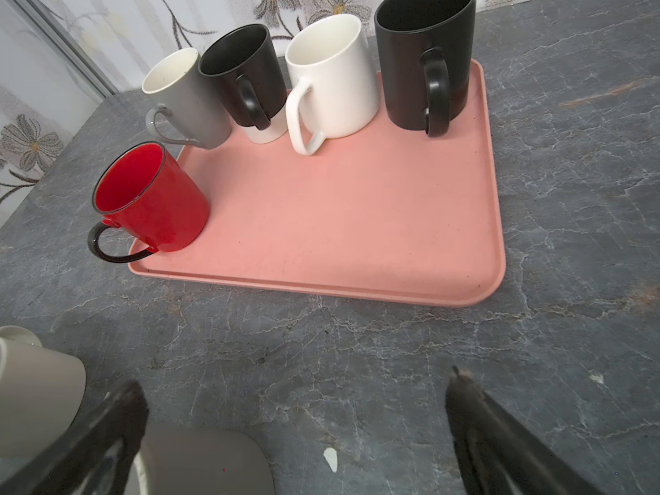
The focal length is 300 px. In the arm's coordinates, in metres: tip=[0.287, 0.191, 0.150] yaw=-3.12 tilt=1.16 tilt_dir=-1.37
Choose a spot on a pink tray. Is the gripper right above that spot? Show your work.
Pink tray: pixel (374, 218)
Going straight down, the gripper lands at: (375, 436)
Error right in the picture ~ 0.027 m
Error up in the picture ~ 0.154 m
Picture right, in the arm's axes = (cos(yaw), sin(yaw)) = (cos(-3.12), sin(-3.12)) = (-1.000, -0.022)
Picture up, in the arm's axes = (-sin(yaw), cos(yaw)) = (0.022, -1.000)
Move = error right * picture right + error up * picture up = 0.027 * (-1.000, -0.022) + 0.154 * (0.022, -1.000) = (-0.024, -0.155) m
New position = tip + move = (0.287, 0.191) + (-0.024, -0.155) = (0.263, 0.036) m
Length of the move = sqrt((-0.024)**2 + (-0.155)**2) = 0.157 m
Lined up (within 0.02 m)? 0.157 >= 0.02, so no
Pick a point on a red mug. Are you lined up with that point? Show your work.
Red mug: pixel (147, 198)
Going straight down, the gripper lands at: (375, 436)
Error right in the picture ~ -0.166 m
Error up in the picture ~ 0.177 m
Picture right, in the arm's axes = (cos(yaw), sin(yaw)) = (cos(-3.12), sin(-3.12)) = (-1.000, -0.022)
Picture up, in the arm's axes = (-sin(yaw), cos(yaw)) = (0.022, -1.000)
Move = error right * picture right + error up * picture up = -0.166 * (-1.000, -0.022) + 0.177 * (0.022, -1.000) = (0.170, -0.173) m
New position = tip + move = (0.287, 0.191) + (0.170, -0.173) = (0.457, 0.018) m
Length of the move = sqrt(0.170**2 + (-0.173)**2) = 0.243 m
Lined up (within 0.02 m)? 0.243 >= 0.02, so no
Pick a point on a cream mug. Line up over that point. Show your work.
Cream mug: pixel (1, 405)
Going straight down, the gripper lands at: (375, 436)
Error right in the picture ~ -0.279 m
Error up in the picture ~ 0.025 m
Picture right, in the arm's axes = (cos(yaw), sin(yaw)) = (cos(-3.12), sin(-3.12)) = (-1.000, -0.022)
Picture up, in the arm's axes = (-sin(yaw), cos(yaw)) = (0.022, -1.000)
Move = error right * picture right + error up * picture up = -0.279 * (-1.000, -0.022) + 0.025 * (0.022, -1.000) = (0.280, -0.019) m
New position = tip + move = (0.287, 0.191) + (0.280, -0.019) = (0.567, 0.172) m
Length of the move = sqrt(0.280**2 + (-0.019)**2) = 0.281 m
Lined up already (within 0.02 m)? 0.281 >= 0.02, so no
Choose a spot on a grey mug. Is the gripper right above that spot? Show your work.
Grey mug: pixel (180, 90)
Going straight down, the gripper lands at: (375, 436)
Error right in the picture ~ -0.151 m
Error up in the picture ~ 0.314 m
Picture right, in the arm's axes = (cos(yaw), sin(yaw)) = (cos(-3.12), sin(-3.12)) = (-1.000, -0.022)
Picture up, in the arm's axes = (-sin(yaw), cos(yaw)) = (0.022, -1.000)
Move = error right * picture right + error up * picture up = -0.151 * (-1.000, -0.022) + 0.314 * (0.022, -1.000) = (0.158, -0.311) m
New position = tip + move = (0.287, 0.191) + (0.158, -0.311) = (0.445, -0.120) m
Length of the move = sqrt(0.158**2 + (-0.311)**2) = 0.349 m
Lined up (within 0.02 m)? 0.349 >= 0.02, so no
